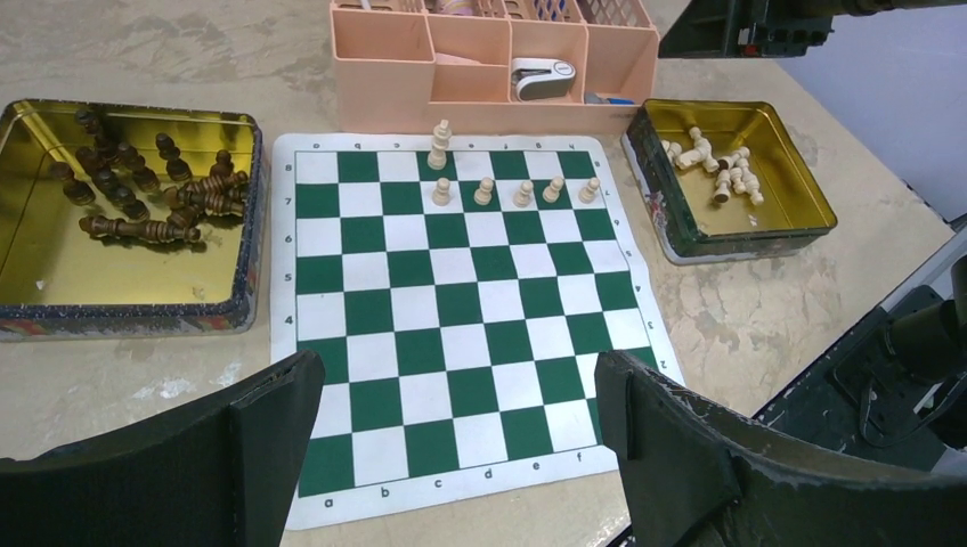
How far left or right should I steer the arm to line up with the pink organizer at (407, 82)?

left by 0.065 metres

Is the stapler beyond where the jaws end up after a 0.87 metres advance along their pointing direction?

nope

Before grasping the gold tin at (86, 285), should you move the gripper right?

nope

Is the board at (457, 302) on the left or right of the gripper as seen in the photo?

left

The gripper needs to line up with the stapler; what side-to-side move does that take?

right by 0.059 metres

How far must the jaws travel forward to reach the level of the pink organizer?

approx. 0.335 metres

